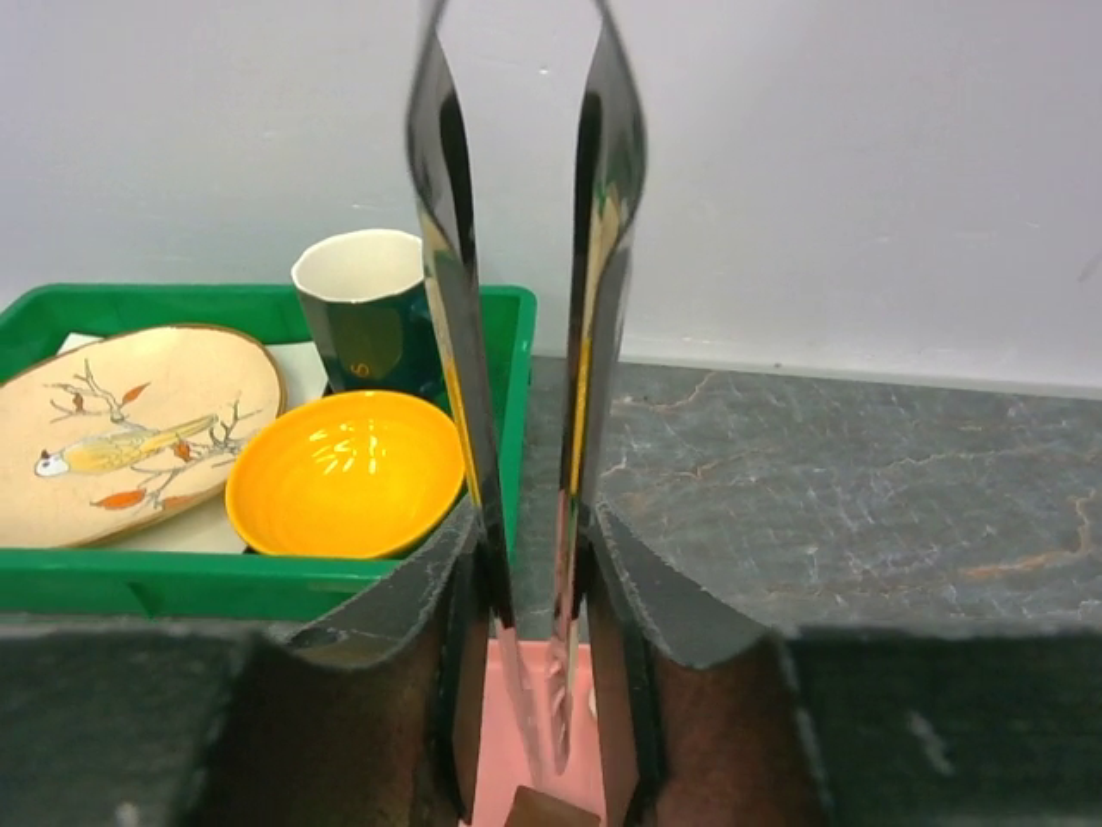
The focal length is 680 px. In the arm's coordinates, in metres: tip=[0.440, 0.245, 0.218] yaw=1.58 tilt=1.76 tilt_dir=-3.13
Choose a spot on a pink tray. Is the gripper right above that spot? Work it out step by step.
Pink tray: at (503, 767)
Spot straight below the gripper: below the picture
Offset right in the picture ≈ -0.021 m
Offset up in the picture ≈ 0.028 m
Picture right, in the arm's axes = (cos(yaw), sin(yaw)) = (cos(1.58), sin(1.58)) = (-0.009, 1.000)
Picture up, in the arm's axes = (-sin(yaw), cos(yaw)) = (-1.000, -0.009)
Move = offset right · picture right + offset up · picture up = -0.021 · (-0.009, 1.000) + 0.028 · (-1.000, -0.009) = (-0.028, -0.021) m
Goal = tip + move = (0.440, 0.245) + (-0.028, -0.021) = (0.412, 0.224) m
Distance to move = √((-0.028)² + (-0.021)²) = 0.035 m
Lined up (within 0.02 m)? 0.035 ≥ 0.02, so no
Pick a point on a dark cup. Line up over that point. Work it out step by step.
Dark cup: at (357, 279)
Spot straight below the gripper: below the picture
Offset right in the picture ≈ -0.116 m
Offset up in the picture ≈ 0.274 m
Picture right, in the arm's axes = (cos(yaw), sin(yaw)) = (cos(1.58), sin(1.58)) = (-0.009, 1.000)
Picture up, in the arm's axes = (-sin(yaw), cos(yaw)) = (-1.000, -0.009)
Move = offset right · picture right + offset up · picture up = -0.116 · (-0.009, 1.000) + 0.274 · (-1.000, -0.009) = (-0.273, -0.118) m
Goal = tip + move = (0.440, 0.245) + (-0.273, -0.118) = (0.167, 0.127) m
Distance to move = √((-0.273)² + (-0.118)²) = 0.297 m
Lined up to begin with (within 0.02 m)? 0.297 ≥ 0.02, so no
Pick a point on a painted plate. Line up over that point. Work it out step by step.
Painted plate: at (128, 429)
Spot straight below the gripper: below the picture
Offset right in the picture ≈ -0.268 m
Offset up in the picture ≈ 0.224 m
Picture right, in the arm's axes = (cos(yaw), sin(yaw)) = (cos(1.58), sin(1.58)) = (-0.009, 1.000)
Picture up, in the arm's axes = (-sin(yaw), cos(yaw)) = (-1.000, -0.009)
Move = offset right · picture right + offset up · picture up = -0.268 · (-0.009, 1.000) + 0.224 · (-1.000, -0.009) = (-0.222, -0.270) m
Goal = tip + move = (0.440, 0.245) + (-0.222, -0.270) = (0.218, -0.025) m
Distance to move = √((-0.222)² + (-0.270)²) = 0.350 m
Lined up to begin with (within 0.02 m)? 0.350 ≥ 0.02, so no
